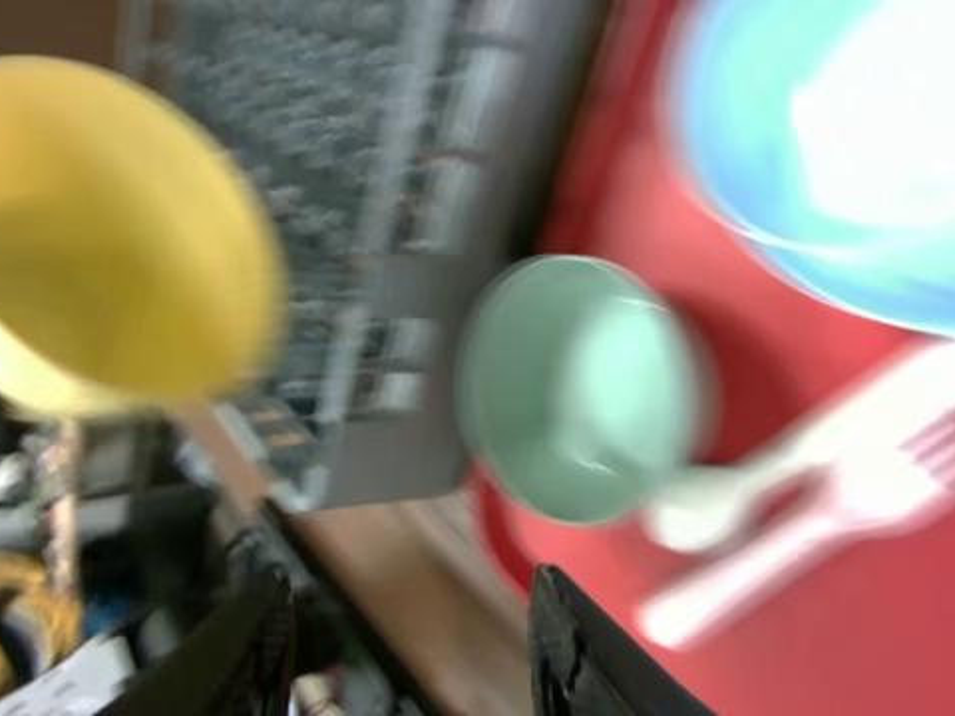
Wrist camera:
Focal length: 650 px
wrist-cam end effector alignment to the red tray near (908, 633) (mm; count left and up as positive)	(-174, -110)
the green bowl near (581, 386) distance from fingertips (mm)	252
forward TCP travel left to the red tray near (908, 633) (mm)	92
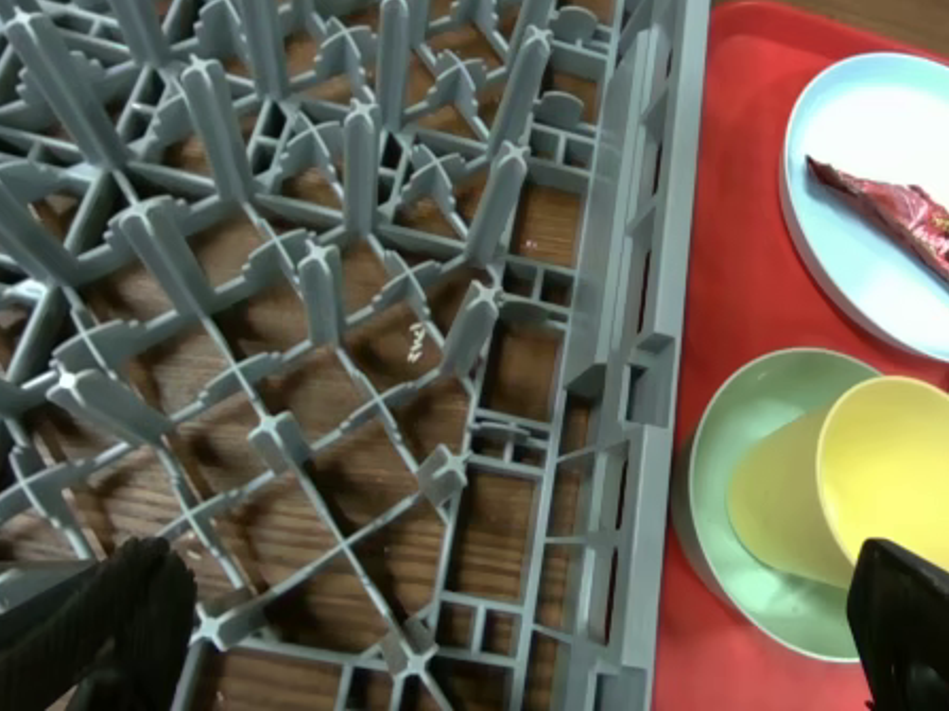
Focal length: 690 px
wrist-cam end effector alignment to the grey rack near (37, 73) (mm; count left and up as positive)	(160, 50)
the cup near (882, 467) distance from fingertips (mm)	229
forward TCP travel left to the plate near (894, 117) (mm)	338
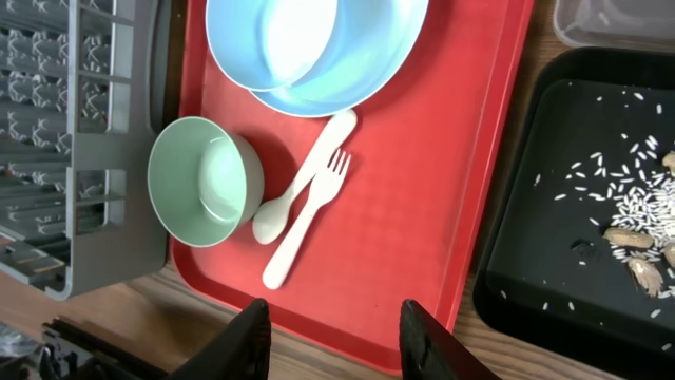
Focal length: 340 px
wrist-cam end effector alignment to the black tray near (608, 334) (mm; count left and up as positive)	(-191, -119)
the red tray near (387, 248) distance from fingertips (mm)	203
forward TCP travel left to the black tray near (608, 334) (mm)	103
